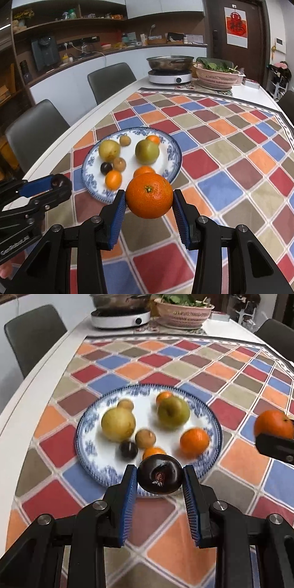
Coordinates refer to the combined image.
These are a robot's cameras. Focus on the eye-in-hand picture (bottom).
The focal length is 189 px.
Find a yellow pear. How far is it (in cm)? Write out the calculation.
Location: (118, 423)
Endpoints: (113, 442), (122, 407)
Apparent size = sqrt((122 - 113)^2 + (442 - 407)^2) = 36 px
Actual size: about 4.8 cm
Distance from the camera = focal length * actual size / apparent size = 189 * 4.8 / 36 = 25.2 cm
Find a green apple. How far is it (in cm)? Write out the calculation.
Location: (173, 412)
Endpoints: (158, 417), (188, 406)
Apparent size = sqrt((188 - 158)^2 + (417 - 406)^2) = 32 px
Actual size: about 4.7 cm
Distance from the camera = focal length * actual size / apparent size = 189 * 4.7 / 32 = 27.8 cm
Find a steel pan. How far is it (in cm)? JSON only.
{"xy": [120, 306], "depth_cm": 59.2}
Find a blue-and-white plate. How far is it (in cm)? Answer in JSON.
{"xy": [88, 429], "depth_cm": 27.0}
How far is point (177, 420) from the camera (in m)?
0.265
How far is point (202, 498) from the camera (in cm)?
8.8
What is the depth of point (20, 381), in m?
0.936
